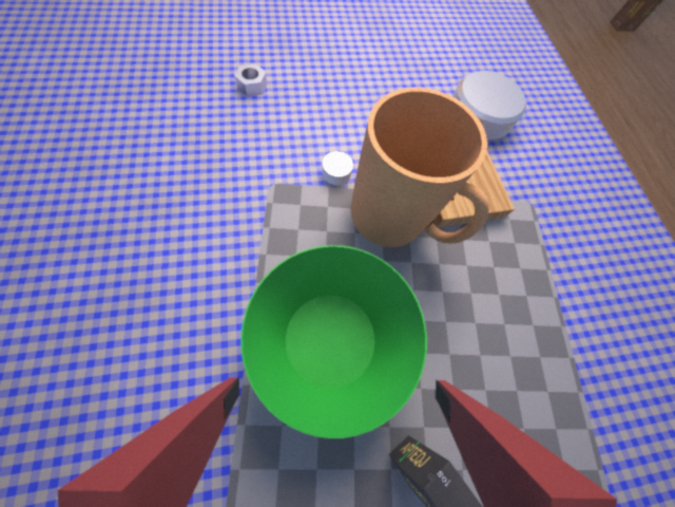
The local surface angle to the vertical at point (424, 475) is 0°.
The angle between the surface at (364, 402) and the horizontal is 67°.
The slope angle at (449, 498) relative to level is 0°.
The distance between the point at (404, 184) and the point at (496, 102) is 9 in.
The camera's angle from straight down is 23°.
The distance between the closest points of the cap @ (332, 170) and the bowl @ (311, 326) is 4 in.
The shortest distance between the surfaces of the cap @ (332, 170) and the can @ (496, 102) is 6 in.
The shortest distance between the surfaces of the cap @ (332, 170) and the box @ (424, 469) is 10 in.
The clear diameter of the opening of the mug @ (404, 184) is 3 in.
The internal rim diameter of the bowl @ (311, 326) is 5 in.
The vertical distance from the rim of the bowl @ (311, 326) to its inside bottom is 2 in.
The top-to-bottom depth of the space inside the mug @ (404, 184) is 4 in.
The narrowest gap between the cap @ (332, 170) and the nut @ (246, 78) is 5 in.
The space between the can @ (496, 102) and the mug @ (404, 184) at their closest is 4 in.
